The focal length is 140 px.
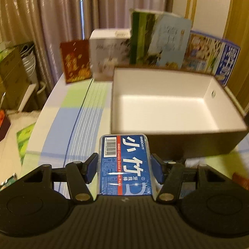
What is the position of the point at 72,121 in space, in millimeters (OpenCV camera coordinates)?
(-153, -8, 400)

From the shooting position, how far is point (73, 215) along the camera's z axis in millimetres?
47

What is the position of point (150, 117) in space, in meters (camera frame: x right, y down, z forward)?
(0.078, -0.020, 0.419)

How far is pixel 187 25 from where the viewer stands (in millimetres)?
353

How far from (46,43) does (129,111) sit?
1.31 metres

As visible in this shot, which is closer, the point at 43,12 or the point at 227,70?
the point at 227,70

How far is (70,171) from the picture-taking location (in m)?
0.09

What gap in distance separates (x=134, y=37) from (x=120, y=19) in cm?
94.4

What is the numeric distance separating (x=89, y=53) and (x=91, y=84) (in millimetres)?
120

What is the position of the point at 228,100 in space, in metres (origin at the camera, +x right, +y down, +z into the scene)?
(0.306, -0.069, 0.338)

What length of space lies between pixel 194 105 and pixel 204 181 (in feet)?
1.48

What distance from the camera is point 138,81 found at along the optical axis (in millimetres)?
430

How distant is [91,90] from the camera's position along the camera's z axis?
1.623 feet

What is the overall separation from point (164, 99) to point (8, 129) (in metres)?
0.91

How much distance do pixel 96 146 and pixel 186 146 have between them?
21.5 centimetres

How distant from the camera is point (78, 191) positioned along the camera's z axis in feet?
0.21

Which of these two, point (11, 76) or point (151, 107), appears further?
point (11, 76)

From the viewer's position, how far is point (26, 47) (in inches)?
36.93

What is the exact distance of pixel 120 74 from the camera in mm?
411

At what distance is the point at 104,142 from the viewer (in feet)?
0.47

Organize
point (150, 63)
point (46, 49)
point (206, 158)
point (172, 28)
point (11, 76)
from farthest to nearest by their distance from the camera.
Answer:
point (46, 49) > point (11, 76) > point (150, 63) > point (172, 28) > point (206, 158)

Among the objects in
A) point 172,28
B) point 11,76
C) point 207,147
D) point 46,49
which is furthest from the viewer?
point 46,49

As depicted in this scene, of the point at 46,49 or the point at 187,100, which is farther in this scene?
the point at 46,49
